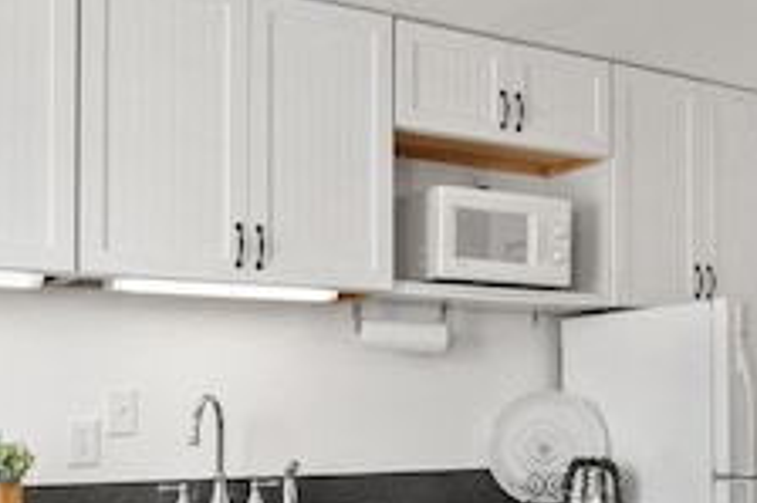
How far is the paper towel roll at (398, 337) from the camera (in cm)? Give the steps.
Edge pixels: (356, 336), (451, 339)
Actual span ≈ 29.3 cm
Span in the image = sqrt((451 - 356)^2 + (339 - 336)^2) = 95 px
Focal length ≈ 1100 px
Depth = focal length * actual span / span in the image = 1100 * 29.3 / 95 = 339.3 cm
